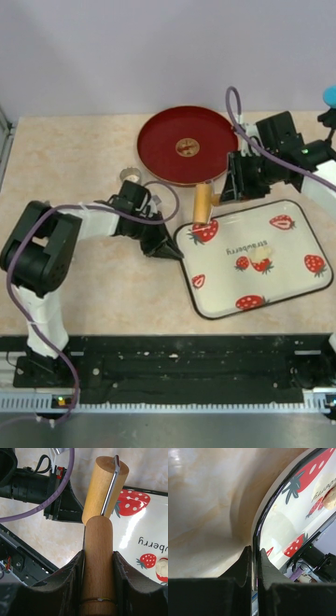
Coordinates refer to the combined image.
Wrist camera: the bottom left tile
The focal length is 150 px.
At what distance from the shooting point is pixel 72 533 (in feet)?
1.309

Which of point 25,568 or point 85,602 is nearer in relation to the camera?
point 85,602

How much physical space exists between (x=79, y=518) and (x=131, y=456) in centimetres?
15.9

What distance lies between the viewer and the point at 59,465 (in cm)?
37.1

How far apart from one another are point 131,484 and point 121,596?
255 mm

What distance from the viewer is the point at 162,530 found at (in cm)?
27.3

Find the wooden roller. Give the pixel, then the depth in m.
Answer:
(103,486), 0.165 m

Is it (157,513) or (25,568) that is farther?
(25,568)

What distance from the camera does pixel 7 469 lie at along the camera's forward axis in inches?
9.42

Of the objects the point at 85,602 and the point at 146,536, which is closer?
the point at 85,602

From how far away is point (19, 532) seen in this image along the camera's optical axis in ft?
1.726

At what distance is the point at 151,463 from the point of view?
0.260 metres

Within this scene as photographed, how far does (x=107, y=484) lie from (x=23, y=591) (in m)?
0.147

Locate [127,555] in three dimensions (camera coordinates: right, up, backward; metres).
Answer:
(0.098, -0.052, -0.325)

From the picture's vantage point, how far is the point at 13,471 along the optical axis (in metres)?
0.247

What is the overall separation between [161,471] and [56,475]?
18.4cm

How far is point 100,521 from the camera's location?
5.94 inches

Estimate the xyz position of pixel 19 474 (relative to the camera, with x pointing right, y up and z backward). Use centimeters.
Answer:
(-10.7, 9.7, -26.9)
